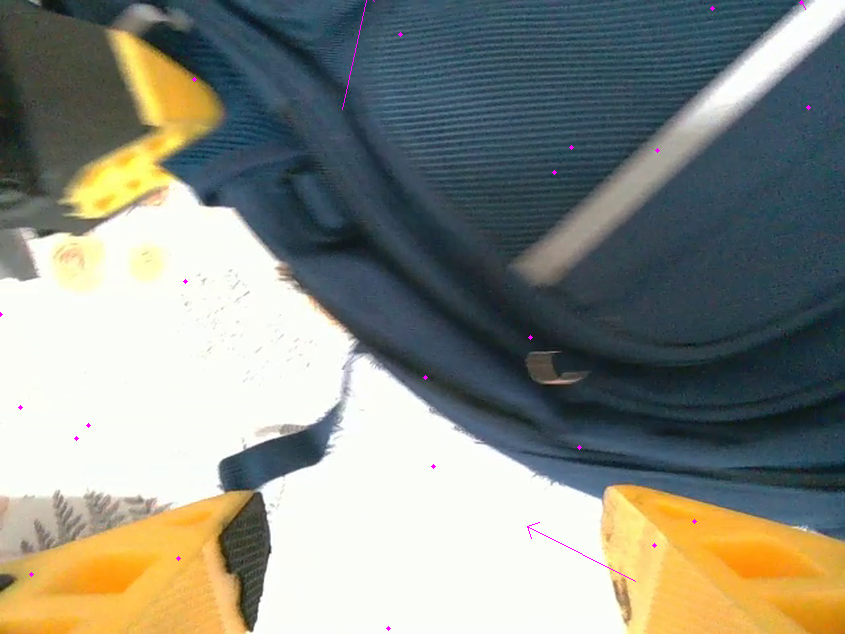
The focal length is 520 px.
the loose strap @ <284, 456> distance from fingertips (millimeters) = 154
